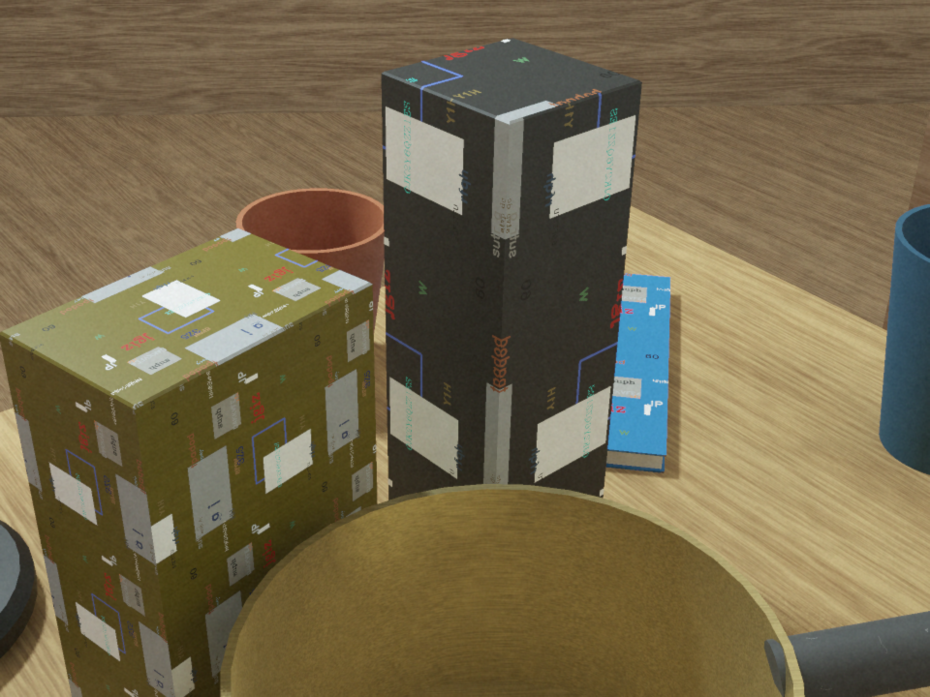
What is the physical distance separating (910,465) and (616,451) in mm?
146

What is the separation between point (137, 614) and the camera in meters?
0.40

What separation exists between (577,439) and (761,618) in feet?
0.47

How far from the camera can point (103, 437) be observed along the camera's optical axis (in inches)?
14.49

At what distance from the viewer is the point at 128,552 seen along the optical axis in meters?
0.39

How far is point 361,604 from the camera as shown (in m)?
0.44

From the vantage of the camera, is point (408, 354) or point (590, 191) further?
point (408, 354)

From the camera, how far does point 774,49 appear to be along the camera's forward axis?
369.8 centimetres

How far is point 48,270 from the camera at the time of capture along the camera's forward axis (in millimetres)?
2778

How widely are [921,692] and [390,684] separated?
207 mm

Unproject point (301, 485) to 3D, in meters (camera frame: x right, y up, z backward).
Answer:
(-0.055, -0.047, -0.423)

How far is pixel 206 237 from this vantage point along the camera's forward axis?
293.6 cm

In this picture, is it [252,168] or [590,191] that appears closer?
[590,191]

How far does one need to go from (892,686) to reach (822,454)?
0.26m

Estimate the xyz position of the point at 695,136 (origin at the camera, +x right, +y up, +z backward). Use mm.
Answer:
(657, 607, -3559)

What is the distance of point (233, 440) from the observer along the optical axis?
0.39 meters

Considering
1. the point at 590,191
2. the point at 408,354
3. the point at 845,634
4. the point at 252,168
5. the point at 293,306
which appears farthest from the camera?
the point at 252,168
